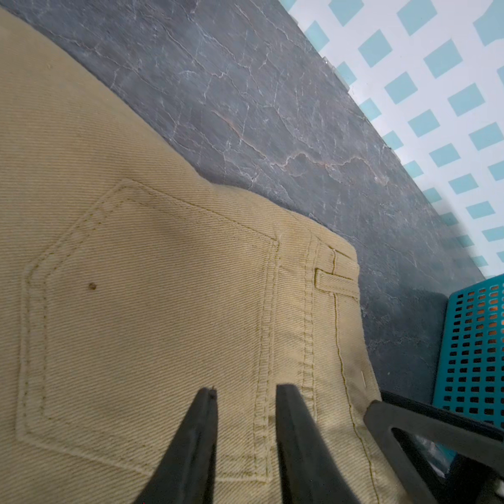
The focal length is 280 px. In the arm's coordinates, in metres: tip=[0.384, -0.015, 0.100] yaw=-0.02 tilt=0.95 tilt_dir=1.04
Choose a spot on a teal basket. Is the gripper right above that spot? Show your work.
Teal basket: at (486, 389)
Going straight down, the gripper lands at: (169, 383)
Offset right in the picture ≈ 0.316 m
Offset up in the picture ≈ -0.022 m
Picture right, in the arm's axes = (cos(yaw), sin(yaw)) = (cos(-0.02), sin(-0.02)) = (1.000, -0.020)
Picture up, in the arm's axes = (-sin(yaw), cos(yaw)) = (0.020, 1.000)
Move = offset right × picture right + offset up × picture up = 0.316 × (1.000, -0.020) + (-0.022) × (0.020, 1.000) = (0.316, -0.028) m
Goal = tip + move = (0.384, -0.015) + (0.316, -0.028) = (0.700, -0.043) m
Distance to move = √(0.316² + (-0.028)²) = 0.317 m
Lined up (within 0.02 m)? 0.317 ≥ 0.02, so no
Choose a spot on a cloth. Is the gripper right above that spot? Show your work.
Cloth: at (64, 284)
Going straight down, the gripper lands at: (169, 383)
Offset right in the picture ≈ -0.055 m
Offset up in the picture ≈ 0.044 m
Picture right, in the arm's axes = (cos(yaw), sin(yaw)) = (cos(-0.02), sin(-0.02)) = (1.000, -0.020)
Picture up, in the arm's axes = (-sin(yaw), cos(yaw)) = (0.020, 1.000)
Move = offset right × picture right + offset up × picture up = -0.055 × (1.000, -0.020) + 0.044 × (0.020, 1.000) = (-0.054, 0.045) m
Goal = tip + move = (0.384, -0.015) + (-0.054, 0.045) = (0.330, 0.030) m
Distance to move = √((-0.054)² + 0.045²) = 0.070 m
Lined up (within 0.02 m)? 0.070 ≥ 0.02, so no
